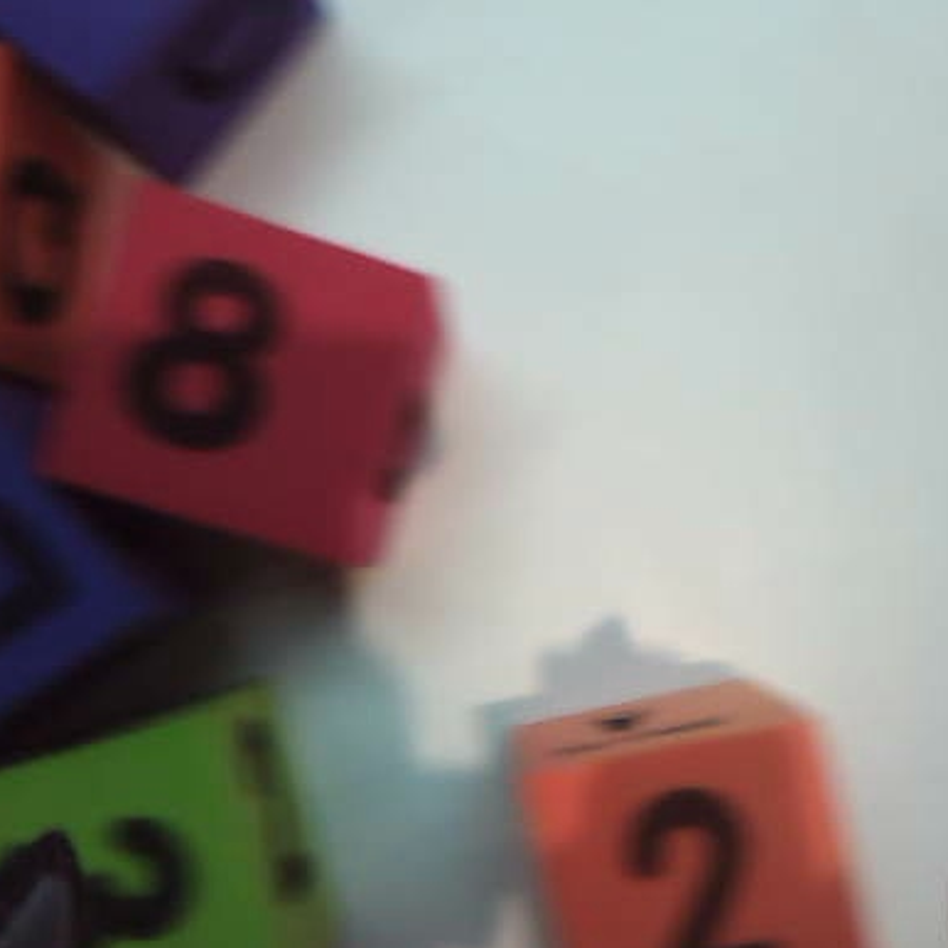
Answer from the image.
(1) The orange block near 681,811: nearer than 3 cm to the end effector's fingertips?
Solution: No.
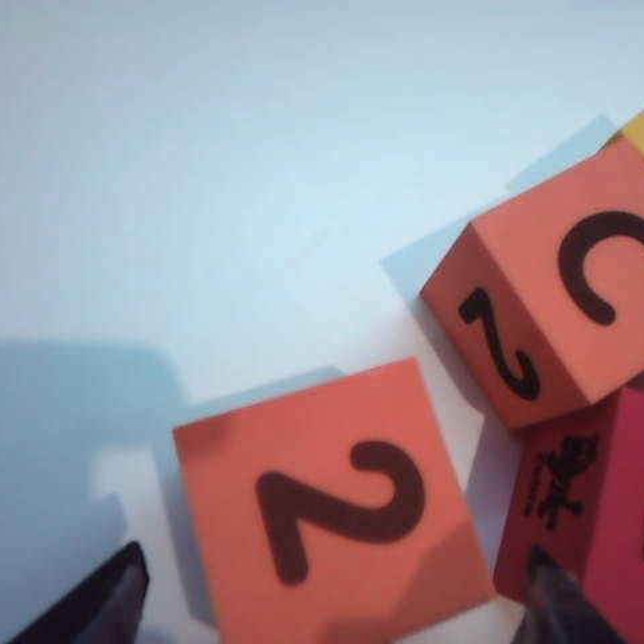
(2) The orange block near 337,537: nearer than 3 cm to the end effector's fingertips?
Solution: Yes.
